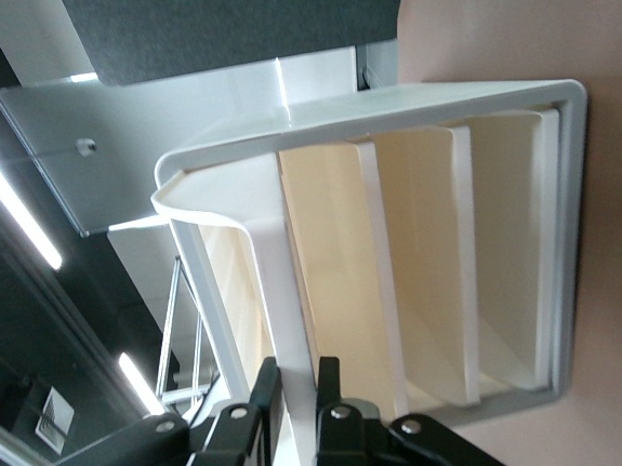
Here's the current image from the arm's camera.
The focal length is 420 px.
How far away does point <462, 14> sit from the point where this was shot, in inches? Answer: 17.1 inches
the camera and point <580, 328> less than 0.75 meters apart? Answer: yep
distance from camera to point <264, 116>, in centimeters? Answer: 42.2 centimeters
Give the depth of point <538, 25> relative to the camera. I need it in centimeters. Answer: 31.6 centimeters
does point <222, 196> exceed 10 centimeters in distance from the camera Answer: yep
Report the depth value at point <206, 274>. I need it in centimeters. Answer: 27.5 centimeters
